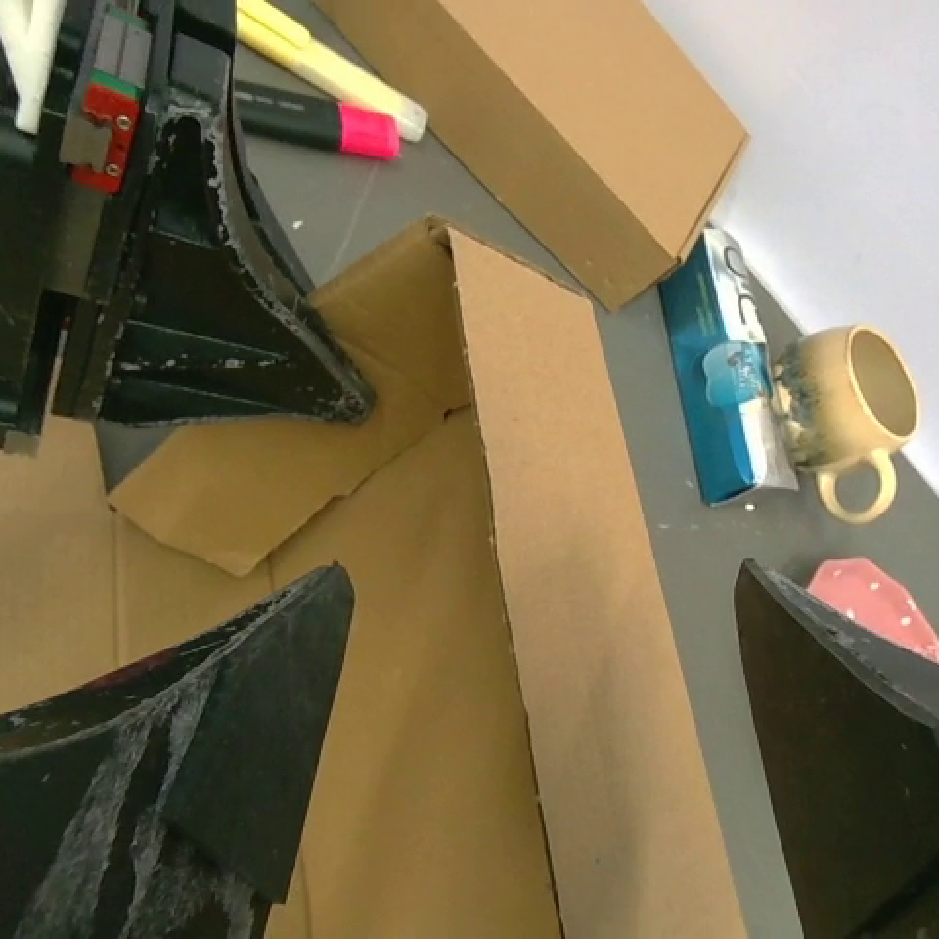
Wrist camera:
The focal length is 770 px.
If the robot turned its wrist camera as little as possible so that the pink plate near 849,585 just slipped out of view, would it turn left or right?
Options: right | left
left
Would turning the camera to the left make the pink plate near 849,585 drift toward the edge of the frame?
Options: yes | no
yes
